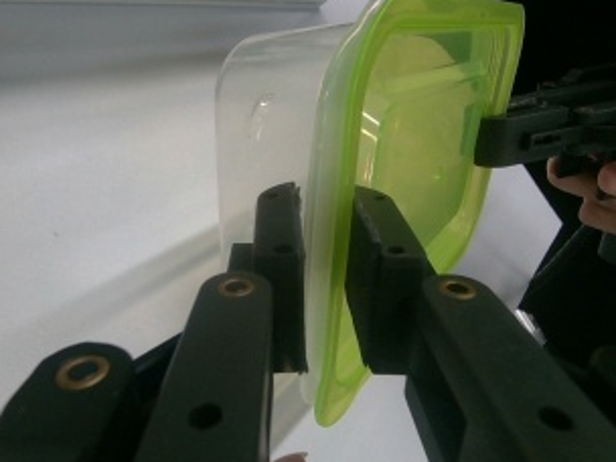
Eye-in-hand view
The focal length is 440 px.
Query: Report the depth value at the surface at column 517, row 232. (Unit: cm)
Result: Around 43.2 centimetres.
Query: From where the camera stands, is the green lid seen at column 410, row 132 or the surface at column 394, row 15 closer?
Result: The surface at column 394, row 15 is closest.
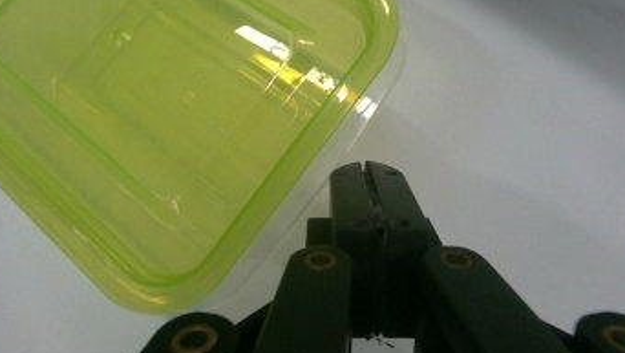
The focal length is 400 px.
Query: Report the depth value at the surface at column 141, row 30. (Unit: cm)
Result: Around 18.2 centimetres.
Query: From where the camera stands, is the surface at column 605, row 205 or the surface at column 70, row 123 closer?
Result: The surface at column 605, row 205 is closest.
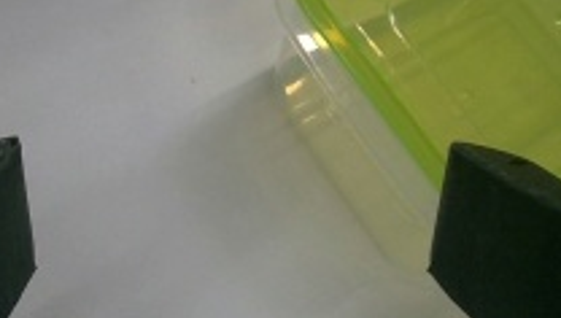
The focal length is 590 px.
Query: Report the depth value at the surface at column 551, row 41. (Unit: cm)
Result: Around 24.2 centimetres.
Query: From where the camera stands, is the surface at column 179, row 216 or the surface at column 427, row 55 closer?
Result: The surface at column 179, row 216 is closest.
